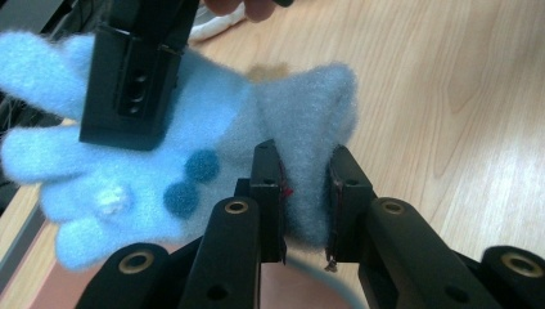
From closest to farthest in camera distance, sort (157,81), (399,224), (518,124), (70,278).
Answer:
(399,224)
(157,81)
(518,124)
(70,278)

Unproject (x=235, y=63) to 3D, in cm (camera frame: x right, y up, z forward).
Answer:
(-4.4, 10.9, 33.4)

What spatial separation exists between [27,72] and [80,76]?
0.052 feet

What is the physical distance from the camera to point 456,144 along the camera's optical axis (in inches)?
8.72

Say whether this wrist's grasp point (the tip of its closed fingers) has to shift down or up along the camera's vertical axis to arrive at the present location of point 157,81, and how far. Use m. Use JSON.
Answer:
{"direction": "up", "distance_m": 0.030}

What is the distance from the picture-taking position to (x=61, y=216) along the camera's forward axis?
4.30 inches

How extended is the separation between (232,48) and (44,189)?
281mm

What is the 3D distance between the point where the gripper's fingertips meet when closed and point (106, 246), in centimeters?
8.4

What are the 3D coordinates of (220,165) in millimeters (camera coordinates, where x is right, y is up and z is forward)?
(-19, -4, 104)

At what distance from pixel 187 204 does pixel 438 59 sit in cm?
25.8

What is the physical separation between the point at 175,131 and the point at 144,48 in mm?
43

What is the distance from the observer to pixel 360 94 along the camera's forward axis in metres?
0.265

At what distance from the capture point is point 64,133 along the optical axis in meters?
0.102

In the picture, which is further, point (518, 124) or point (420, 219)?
point (518, 124)

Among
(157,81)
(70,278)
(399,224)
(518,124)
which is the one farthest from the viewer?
(70,278)

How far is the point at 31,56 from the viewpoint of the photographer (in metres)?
0.087

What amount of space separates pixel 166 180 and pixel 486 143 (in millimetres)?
233

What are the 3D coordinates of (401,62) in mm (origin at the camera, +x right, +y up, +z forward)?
(122, 87, 263)

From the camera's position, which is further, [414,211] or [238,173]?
[238,173]

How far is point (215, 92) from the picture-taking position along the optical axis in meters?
0.105

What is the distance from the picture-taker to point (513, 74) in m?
0.226

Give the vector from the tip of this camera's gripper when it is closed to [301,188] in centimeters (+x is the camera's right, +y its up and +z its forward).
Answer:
(-0.1, -0.3, -3.0)

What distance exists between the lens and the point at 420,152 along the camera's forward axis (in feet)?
0.750

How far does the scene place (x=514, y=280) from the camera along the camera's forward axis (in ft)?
0.168

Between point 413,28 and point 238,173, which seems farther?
point 413,28

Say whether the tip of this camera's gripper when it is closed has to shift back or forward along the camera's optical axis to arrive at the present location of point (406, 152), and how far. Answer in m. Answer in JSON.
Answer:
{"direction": "forward", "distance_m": 0.119}

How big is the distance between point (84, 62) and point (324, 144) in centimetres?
7.9
